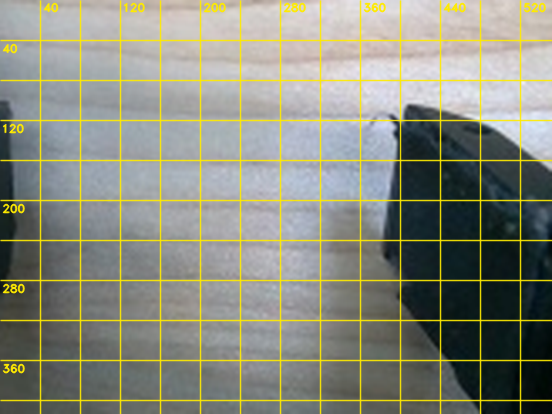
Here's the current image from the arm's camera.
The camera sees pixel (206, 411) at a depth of 10 cm.
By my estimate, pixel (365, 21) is 13 cm from the camera.
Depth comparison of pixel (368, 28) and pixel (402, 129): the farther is pixel (368, 28).
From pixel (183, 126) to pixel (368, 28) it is 4 cm.
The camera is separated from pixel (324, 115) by 12 cm.
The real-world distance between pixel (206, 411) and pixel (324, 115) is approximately 5 cm.
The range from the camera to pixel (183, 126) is 12 cm.
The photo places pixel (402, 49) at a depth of 13 cm.
